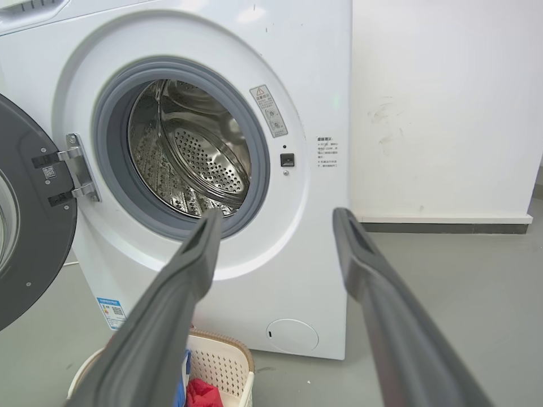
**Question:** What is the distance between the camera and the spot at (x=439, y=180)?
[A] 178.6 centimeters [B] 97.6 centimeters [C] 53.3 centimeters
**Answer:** B

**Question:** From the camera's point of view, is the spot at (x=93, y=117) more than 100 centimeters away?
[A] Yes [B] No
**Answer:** B

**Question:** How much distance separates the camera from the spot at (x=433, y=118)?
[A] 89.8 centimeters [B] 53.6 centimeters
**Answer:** A

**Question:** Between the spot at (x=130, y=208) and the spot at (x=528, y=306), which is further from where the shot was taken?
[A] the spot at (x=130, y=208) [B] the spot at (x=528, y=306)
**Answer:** B

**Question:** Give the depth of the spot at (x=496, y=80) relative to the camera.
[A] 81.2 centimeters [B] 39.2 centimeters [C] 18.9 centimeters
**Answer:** A

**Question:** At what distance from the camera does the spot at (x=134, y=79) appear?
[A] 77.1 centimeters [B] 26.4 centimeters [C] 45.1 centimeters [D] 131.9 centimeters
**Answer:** C

